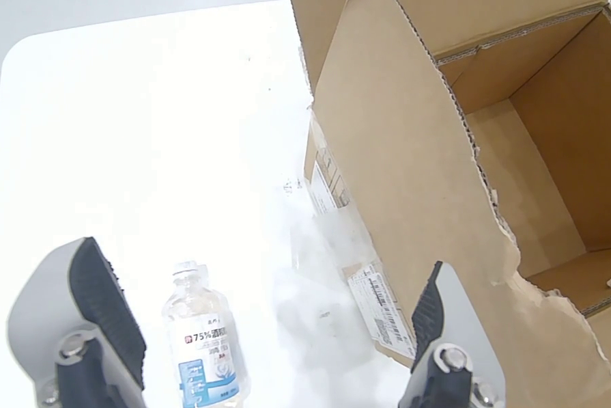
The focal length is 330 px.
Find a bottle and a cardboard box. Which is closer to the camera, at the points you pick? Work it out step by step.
Bottle: pixel (199, 337), depth ≈ 33.8 cm
Cardboard box: pixel (517, 129), depth ≈ 42.5 cm
Compare the depths: 33.8 < 42.5
Answer: bottle
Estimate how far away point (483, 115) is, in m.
0.43
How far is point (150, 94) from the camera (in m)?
0.45
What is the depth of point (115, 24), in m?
0.47
